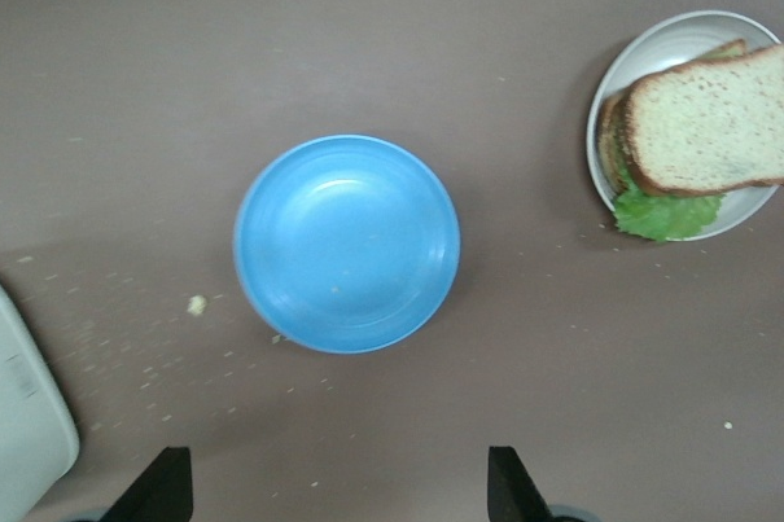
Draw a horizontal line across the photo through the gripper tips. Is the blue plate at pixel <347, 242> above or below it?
In the photo, the blue plate at pixel <347, 242> is above the gripper tips.
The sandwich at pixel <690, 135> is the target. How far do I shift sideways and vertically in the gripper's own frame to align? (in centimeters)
Shift 28.7cm to the right and 15.3cm up.
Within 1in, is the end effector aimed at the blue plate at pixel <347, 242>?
No.
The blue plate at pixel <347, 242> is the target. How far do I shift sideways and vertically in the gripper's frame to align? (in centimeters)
It's 1.4cm to the left and 5.8cm up.
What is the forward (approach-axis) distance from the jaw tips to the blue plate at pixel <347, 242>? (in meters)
Approx. 0.306m.
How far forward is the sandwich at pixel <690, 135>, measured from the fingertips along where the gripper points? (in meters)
Approximately 0.286m.
